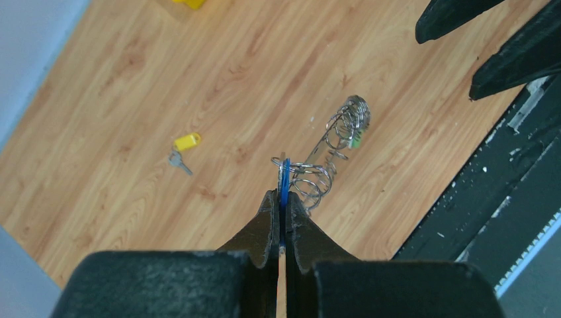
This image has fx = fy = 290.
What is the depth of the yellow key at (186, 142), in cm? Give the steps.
Actual span ≈ 4.6 cm
Edges: (174, 147), (200, 137)
Span in the image = √((200 - 174)² + (147 - 137)²) = 28 px
Depth = focal length · actual span / span in the image = 290 · 4.6 / 28 = 47.6 cm
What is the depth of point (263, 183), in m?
0.453
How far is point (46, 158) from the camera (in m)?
0.552
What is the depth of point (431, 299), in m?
0.032
